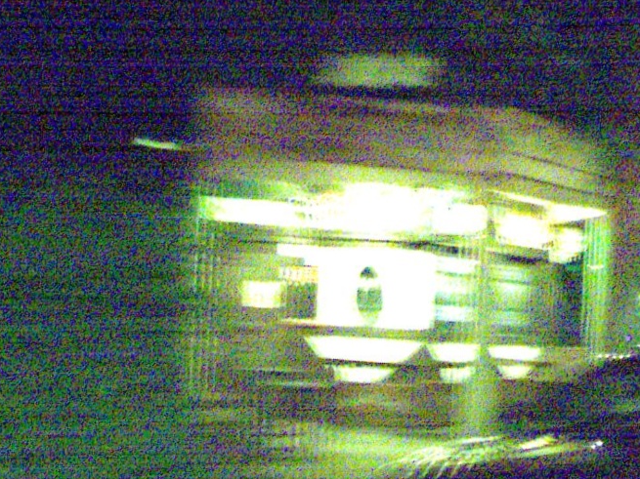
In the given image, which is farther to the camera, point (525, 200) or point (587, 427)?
point (525, 200)

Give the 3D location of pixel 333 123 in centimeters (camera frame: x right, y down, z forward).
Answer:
(13, -108, 950)

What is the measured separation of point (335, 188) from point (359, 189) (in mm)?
282

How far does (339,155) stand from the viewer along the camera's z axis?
9.56 metres

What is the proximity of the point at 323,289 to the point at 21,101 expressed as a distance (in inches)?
164

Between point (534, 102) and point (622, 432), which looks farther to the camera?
point (534, 102)

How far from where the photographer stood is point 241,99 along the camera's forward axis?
929 centimetres

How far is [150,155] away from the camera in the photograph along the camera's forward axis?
10.8 m

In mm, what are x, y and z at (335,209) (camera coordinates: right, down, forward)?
(190, -349, 12013)

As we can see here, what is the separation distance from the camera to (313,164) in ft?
32.6

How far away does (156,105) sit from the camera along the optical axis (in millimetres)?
10918

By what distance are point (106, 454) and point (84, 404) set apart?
0.37 metres

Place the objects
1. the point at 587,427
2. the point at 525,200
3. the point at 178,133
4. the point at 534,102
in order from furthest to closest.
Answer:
the point at 525,200, the point at 178,133, the point at 534,102, the point at 587,427

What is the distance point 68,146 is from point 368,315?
4164 mm

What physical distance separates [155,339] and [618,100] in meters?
4.79

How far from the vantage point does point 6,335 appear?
6203 mm

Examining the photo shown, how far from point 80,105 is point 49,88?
397 mm

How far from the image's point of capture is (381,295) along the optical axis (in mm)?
11792

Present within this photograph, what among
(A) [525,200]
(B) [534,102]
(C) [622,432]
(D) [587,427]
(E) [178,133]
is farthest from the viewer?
(A) [525,200]

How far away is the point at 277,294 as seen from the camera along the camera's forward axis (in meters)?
12.0

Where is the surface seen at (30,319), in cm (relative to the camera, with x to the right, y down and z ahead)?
(-190, 50, 625)

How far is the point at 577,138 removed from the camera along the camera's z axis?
10.3 metres

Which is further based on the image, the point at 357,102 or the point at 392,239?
the point at 392,239
